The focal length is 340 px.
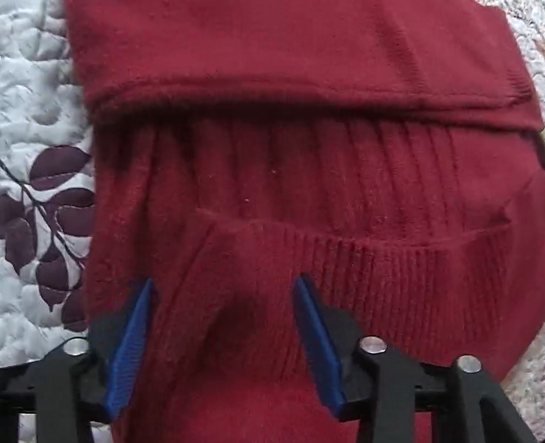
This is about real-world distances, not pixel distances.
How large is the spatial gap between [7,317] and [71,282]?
0.124ft

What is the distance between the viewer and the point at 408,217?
0.188 metres

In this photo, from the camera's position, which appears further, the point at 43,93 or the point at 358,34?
the point at 358,34

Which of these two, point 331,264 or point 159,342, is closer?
point 159,342

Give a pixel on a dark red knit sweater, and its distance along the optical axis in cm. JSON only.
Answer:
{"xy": [280, 39], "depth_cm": 15.9}

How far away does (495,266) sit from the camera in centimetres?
19.0

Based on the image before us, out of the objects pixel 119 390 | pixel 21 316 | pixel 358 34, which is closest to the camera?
pixel 119 390

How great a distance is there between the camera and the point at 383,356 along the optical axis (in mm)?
76

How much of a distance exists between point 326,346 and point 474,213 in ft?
0.644

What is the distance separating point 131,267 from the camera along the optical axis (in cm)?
12.0

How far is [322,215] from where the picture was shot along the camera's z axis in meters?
0.165

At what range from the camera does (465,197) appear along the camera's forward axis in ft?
0.715

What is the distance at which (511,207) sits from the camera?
0.822 feet

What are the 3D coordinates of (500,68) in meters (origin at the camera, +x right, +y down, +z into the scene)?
(0.246, -0.149, 0.269)

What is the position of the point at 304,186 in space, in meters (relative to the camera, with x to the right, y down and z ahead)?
(0.016, -0.017, 0.163)

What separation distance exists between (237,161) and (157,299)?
0.227ft

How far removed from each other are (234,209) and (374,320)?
3.67 inches

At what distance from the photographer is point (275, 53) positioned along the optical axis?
0.154 m
